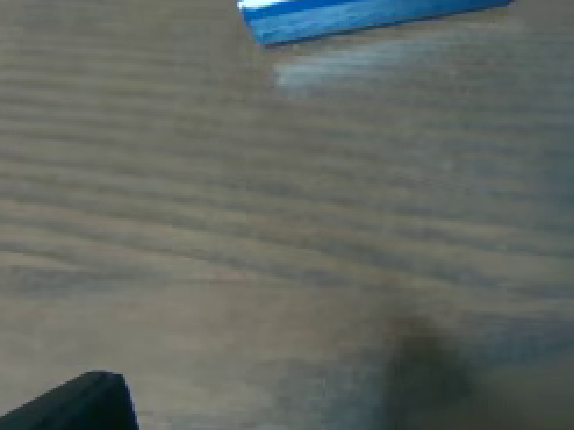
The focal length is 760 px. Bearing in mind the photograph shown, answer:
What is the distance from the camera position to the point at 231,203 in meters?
0.216

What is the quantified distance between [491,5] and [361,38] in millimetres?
40

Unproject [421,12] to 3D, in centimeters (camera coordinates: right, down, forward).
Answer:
(3.9, -6.0, 21.7)

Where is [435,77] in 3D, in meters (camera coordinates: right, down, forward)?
(0.042, -0.039, 0.213)

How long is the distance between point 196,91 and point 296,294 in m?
0.073

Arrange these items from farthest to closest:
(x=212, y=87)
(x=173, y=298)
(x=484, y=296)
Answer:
1. (x=212, y=87)
2. (x=173, y=298)
3. (x=484, y=296)

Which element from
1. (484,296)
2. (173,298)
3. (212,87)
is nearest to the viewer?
(484,296)

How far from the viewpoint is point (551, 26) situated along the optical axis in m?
0.209

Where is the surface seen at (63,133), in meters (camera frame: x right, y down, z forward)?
(-0.063, -0.025, 0.242)

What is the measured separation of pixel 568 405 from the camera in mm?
168

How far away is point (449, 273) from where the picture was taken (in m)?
0.189

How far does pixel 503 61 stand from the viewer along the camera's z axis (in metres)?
0.209

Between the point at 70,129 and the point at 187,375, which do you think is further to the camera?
the point at 70,129

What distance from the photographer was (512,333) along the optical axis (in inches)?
7.02

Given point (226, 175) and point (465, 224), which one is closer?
point (465, 224)

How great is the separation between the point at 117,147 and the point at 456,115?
0.323 ft

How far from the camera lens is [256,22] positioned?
221mm

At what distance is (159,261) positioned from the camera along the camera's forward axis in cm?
21.5

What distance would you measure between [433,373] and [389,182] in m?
0.053

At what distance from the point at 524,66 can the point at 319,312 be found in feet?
0.293

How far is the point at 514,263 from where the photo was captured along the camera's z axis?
0.606 feet

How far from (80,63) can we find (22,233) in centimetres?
5.6

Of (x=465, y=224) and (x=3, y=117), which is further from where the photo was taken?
(x=3, y=117)
